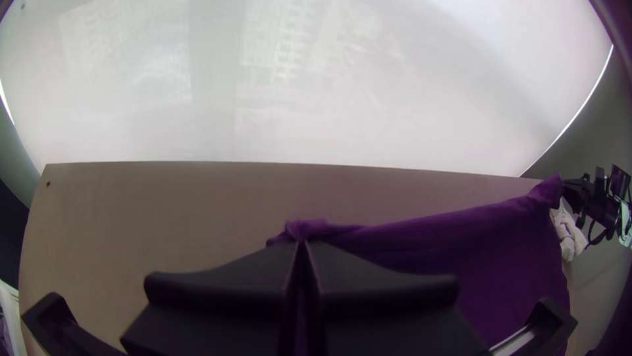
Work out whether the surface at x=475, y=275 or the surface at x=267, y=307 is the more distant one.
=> surface at x=475, y=275
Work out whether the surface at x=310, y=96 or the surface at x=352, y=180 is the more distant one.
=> surface at x=310, y=96
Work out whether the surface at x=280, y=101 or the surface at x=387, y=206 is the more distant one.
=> surface at x=280, y=101
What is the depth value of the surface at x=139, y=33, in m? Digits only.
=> 0.203
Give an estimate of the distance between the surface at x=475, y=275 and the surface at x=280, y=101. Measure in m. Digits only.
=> 0.335
